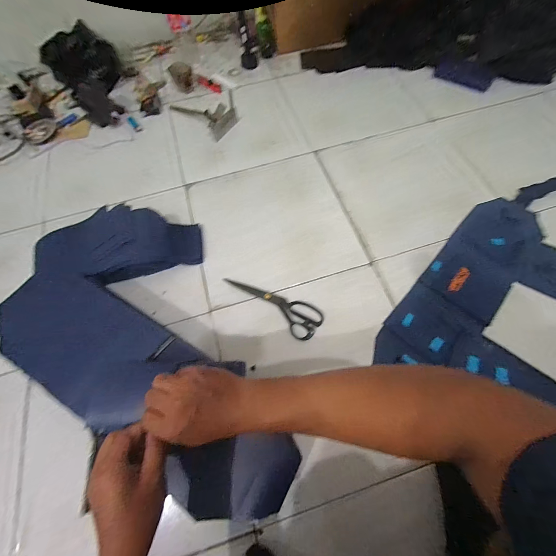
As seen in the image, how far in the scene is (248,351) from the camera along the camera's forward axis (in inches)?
21.78

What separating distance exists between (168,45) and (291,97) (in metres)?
0.624

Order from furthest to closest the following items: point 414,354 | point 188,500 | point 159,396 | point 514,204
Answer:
point 514,204
point 414,354
point 188,500
point 159,396

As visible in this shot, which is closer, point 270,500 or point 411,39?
point 270,500

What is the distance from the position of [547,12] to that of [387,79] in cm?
46.2

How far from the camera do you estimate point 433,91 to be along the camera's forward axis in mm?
942

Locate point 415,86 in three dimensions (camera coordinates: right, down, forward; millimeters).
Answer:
(501, -700, 944)

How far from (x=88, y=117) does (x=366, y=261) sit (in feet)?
3.349

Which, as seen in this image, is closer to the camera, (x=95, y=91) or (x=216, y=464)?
(x=216, y=464)

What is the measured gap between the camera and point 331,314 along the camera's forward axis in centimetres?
57.1

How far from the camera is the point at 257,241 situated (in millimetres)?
688

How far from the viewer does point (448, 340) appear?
1.784 feet

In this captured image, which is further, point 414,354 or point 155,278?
point 155,278

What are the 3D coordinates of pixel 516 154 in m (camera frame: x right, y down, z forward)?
(0.787, -0.410, 0.853)

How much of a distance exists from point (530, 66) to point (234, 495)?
1.440m

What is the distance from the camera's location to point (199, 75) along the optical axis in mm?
944

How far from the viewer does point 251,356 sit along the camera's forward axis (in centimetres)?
55.0

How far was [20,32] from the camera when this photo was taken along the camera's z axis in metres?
1.010

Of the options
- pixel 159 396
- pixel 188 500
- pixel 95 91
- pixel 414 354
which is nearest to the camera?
pixel 159 396

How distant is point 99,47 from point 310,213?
3.128 ft

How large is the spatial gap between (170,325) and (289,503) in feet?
1.332

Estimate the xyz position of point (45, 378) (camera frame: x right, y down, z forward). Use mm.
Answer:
(-397, 171, 440)

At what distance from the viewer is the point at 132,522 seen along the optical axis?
25.9 cm
